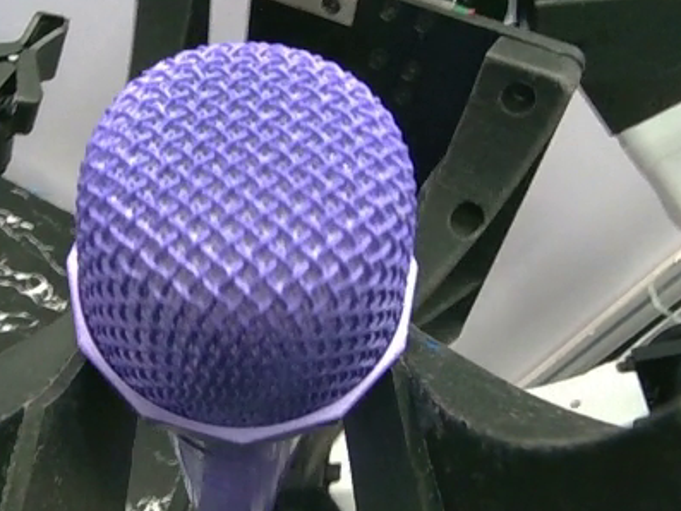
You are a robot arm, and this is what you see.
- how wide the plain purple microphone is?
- approx. 49 millimeters
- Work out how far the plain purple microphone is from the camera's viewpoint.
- approx. 73 millimeters
